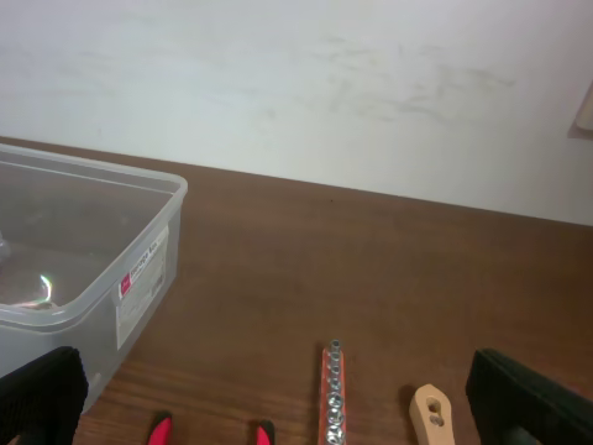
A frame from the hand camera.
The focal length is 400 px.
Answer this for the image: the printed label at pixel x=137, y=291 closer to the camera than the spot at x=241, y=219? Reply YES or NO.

YES

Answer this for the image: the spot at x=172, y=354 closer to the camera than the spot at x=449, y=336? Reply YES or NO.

YES

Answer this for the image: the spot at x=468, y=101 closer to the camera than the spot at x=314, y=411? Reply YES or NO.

NO

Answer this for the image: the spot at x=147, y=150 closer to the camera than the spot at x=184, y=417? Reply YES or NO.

NO

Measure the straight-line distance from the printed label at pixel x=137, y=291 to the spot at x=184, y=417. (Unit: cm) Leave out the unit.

9.0

